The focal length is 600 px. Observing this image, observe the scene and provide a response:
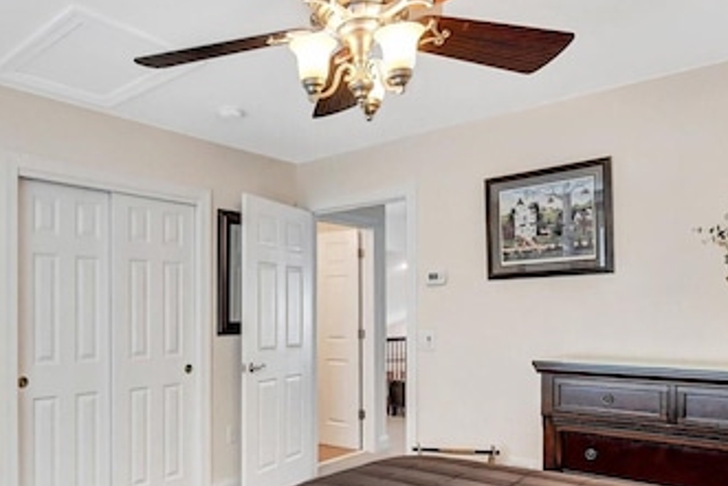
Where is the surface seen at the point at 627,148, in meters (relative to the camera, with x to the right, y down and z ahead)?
(1.27, -0.44, 3.28)

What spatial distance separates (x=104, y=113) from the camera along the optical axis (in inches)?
129

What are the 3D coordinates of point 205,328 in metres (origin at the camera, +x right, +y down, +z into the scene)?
(-1.03, 0.56, 3.72)

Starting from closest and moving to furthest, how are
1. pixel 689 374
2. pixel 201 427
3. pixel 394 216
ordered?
1. pixel 689 374
2. pixel 201 427
3. pixel 394 216

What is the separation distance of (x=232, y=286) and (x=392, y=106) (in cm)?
154

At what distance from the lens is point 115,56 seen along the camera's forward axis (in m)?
2.61

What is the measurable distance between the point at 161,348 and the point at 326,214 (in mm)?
1662

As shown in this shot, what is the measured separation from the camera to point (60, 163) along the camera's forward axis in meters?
3.05

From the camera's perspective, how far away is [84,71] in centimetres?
275

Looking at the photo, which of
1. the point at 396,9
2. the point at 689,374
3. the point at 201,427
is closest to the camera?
the point at 396,9

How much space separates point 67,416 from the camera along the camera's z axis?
9.84ft

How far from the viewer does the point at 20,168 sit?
2.88 m

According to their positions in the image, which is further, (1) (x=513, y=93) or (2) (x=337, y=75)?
(1) (x=513, y=93)

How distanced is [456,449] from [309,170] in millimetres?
2223

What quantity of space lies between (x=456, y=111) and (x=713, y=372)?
1.84 m

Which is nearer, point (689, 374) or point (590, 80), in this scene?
point (689, 374)

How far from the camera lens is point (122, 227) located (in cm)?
337

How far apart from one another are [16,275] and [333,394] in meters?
3.34

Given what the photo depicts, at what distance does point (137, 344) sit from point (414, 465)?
1.99m

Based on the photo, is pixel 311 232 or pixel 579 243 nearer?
pixel 579 243

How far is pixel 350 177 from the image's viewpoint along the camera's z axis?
168 inches

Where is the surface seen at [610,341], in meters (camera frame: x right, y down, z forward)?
(1.21, 0.52, 3.21)

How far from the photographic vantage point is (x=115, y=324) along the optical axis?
3.27 meters
